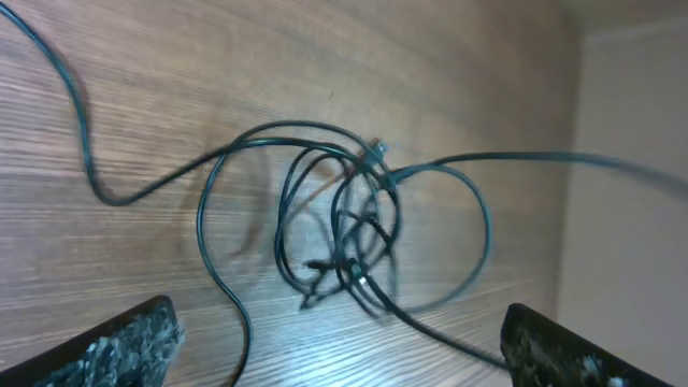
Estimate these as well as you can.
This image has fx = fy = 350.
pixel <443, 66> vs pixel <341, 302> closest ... Pixel <341, 302>.
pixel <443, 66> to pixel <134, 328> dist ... 394 mm.
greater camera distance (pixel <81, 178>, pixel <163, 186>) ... Pixel <163, 186>.
